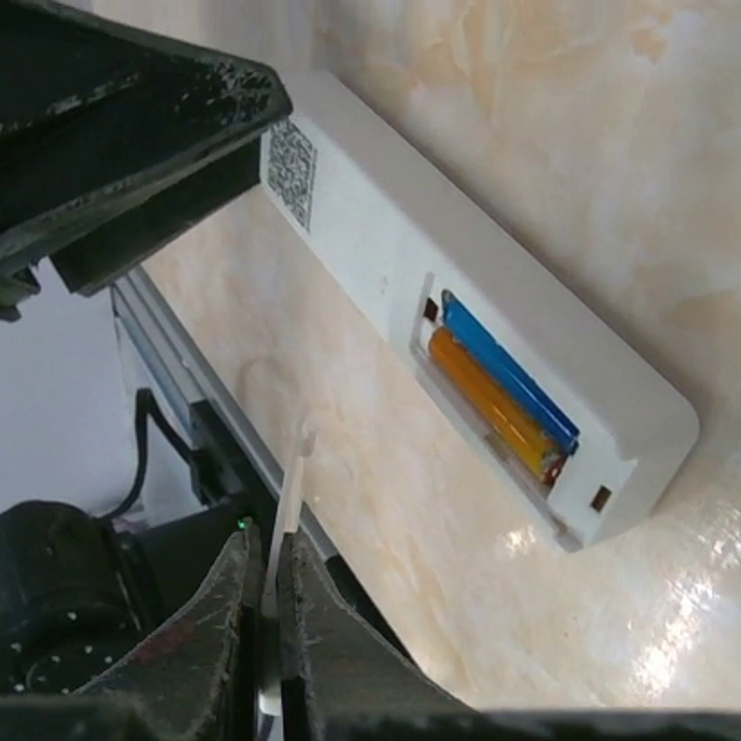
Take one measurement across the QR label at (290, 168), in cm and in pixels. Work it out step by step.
Physical size ≈ 2.3 cm
Edge pixels: (287, 209), (295, 125)
Size in the image = √((295 - 287)² + (209 - 125)²) = 84 px
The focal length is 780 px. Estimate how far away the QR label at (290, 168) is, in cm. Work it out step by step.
Distance = focal length × physical size / size in the image = 780 × 2.3 / 84 = 21.4 cm
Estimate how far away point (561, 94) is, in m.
0.147
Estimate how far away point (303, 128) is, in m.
0.202
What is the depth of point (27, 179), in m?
0.180
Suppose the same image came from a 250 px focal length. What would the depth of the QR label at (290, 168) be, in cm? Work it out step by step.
Distance = focal length × physical size / size in the image = 250 × 2.3 / 84 = 6.8 cm
